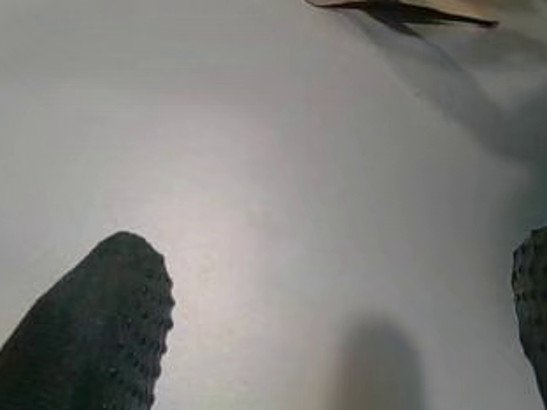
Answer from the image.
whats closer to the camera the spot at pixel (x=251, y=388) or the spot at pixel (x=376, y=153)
spot at pixel (x=251, y=388)
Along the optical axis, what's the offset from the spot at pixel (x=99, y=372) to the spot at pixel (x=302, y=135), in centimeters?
11.0
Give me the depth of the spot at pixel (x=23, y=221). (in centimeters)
14.9
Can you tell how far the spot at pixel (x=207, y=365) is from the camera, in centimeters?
13.1
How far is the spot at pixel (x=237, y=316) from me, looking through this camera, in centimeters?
14.0
